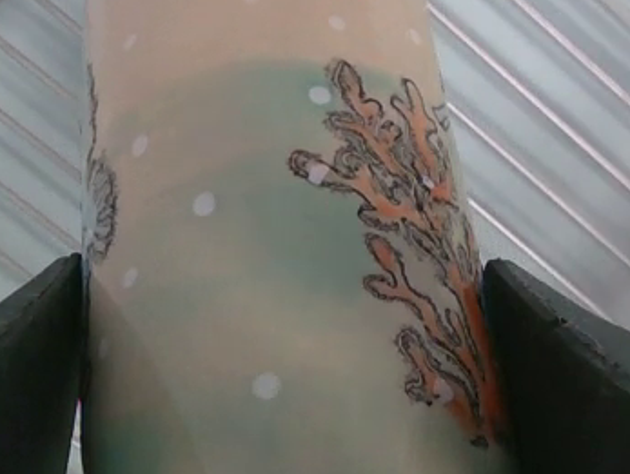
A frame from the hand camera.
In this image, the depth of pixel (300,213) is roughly 11.5 centimetres.
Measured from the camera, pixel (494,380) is 12.2 centimetres away.
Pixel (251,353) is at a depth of 10.5 centimetres.
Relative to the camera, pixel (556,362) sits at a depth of 10.3 centimetres.
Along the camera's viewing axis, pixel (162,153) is 12.3 centimetres out.
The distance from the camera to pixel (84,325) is 13.1 centimetres.
